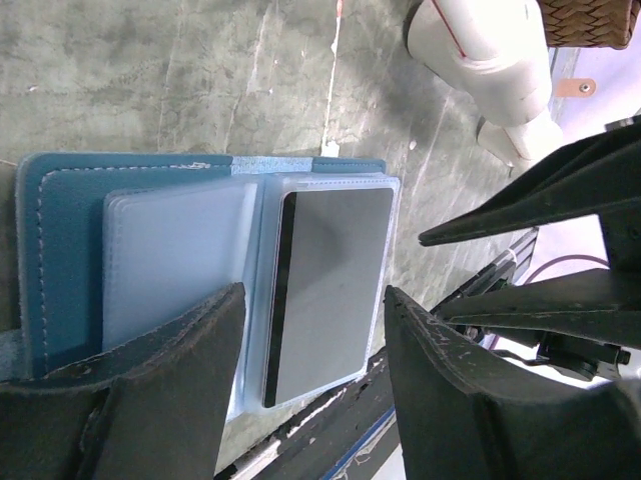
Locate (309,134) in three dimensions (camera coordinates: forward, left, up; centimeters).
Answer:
(16.5, 0.4, 4.0)

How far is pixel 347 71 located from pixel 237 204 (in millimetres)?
78

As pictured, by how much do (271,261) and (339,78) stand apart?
78 mm

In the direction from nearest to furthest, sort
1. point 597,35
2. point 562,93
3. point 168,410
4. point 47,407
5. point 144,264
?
point 47,407
point 168,410
point 144,264
point 597,35
point 562,93

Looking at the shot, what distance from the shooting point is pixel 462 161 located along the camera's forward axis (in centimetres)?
31.5

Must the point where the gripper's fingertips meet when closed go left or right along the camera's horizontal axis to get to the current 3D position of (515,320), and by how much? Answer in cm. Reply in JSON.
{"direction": "right", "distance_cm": 7.2}

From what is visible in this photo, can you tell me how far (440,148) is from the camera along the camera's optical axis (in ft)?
0.899

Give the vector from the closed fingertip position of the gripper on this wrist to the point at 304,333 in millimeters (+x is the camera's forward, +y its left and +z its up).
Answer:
(15, 3, -17)

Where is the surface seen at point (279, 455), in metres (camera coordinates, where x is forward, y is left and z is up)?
(0.214, 0.020, -0.108)

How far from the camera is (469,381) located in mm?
69

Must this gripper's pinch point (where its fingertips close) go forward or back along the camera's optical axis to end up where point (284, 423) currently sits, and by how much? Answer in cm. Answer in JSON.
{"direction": "forward", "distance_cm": 6.4}

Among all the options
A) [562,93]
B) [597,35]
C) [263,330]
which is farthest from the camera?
[562,93]

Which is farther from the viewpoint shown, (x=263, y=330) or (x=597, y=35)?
(x=597, y=35)

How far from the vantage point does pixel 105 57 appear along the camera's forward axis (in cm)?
9.8

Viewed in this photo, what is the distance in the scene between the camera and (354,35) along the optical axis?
17.0 centimetres

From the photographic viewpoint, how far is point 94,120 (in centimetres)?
10.0

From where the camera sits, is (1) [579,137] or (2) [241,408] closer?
(2) [241,408]

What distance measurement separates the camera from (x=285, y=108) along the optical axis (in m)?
0.150

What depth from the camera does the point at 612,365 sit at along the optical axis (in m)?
0.395

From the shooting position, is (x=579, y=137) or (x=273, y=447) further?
(x=579, y=137)

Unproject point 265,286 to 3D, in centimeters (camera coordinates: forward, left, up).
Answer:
(14.8, 1.9, -1.6)

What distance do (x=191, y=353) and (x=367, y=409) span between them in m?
0.228

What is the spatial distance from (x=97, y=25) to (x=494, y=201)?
0.147 m

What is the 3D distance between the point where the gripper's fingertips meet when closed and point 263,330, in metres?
0.022

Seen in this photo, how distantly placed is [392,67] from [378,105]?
2.0 cm

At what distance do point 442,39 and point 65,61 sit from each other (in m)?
0.144

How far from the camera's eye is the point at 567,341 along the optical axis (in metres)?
0.428
